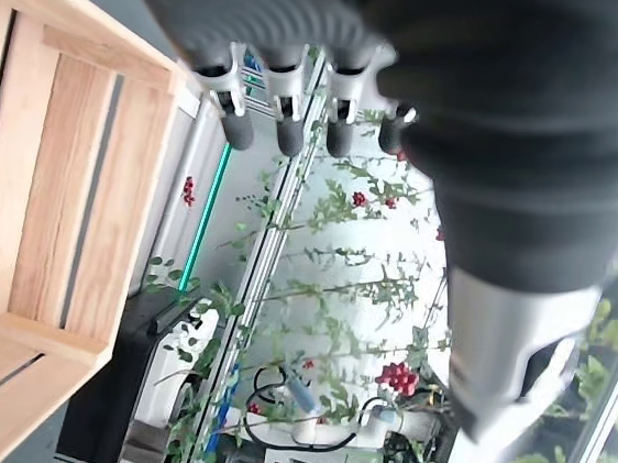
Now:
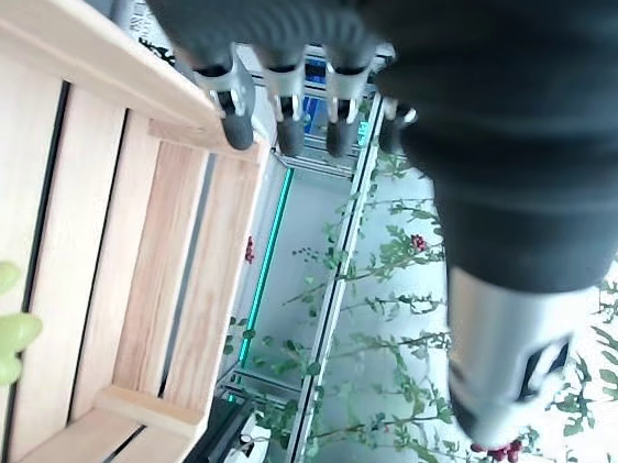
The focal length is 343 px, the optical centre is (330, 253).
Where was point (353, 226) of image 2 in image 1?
[290, 176]
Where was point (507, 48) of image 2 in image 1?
on the gripper
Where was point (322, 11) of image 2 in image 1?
on the gripper
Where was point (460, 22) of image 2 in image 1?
on the gripper
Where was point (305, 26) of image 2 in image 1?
on the gripper
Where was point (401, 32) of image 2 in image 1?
on the gripper
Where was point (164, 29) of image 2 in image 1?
on the gripper
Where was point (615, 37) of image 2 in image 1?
on the gripper
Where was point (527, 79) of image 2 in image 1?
on the gripper
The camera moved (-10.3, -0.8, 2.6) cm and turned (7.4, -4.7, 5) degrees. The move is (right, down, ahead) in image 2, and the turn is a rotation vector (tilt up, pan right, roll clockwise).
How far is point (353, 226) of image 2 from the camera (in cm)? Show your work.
Match in image 1: (290, 176)
Lens distortion: small
With the camera's turn undone = (290, 176) rotated by (-7.4, 4.7, -5) degrees = (314, 224)
Shift in x = 314 - 353 = -39 px
Pixels from centre = 314 - 330 = -16 px
Depth = (focal length * move right - pixels from centre * move ahead) / shift = (343 * (-10.3) - (-16) * 2.6) / (-39) = (-3532.9 - (-41.6)) / (-39) = -3491.3 / (-39) = 89.5 cm
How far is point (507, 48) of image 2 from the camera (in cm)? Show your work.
Match in image 1: it moves with the camera, so can't triangulate
Estimated depth ≈ 5.2 cm
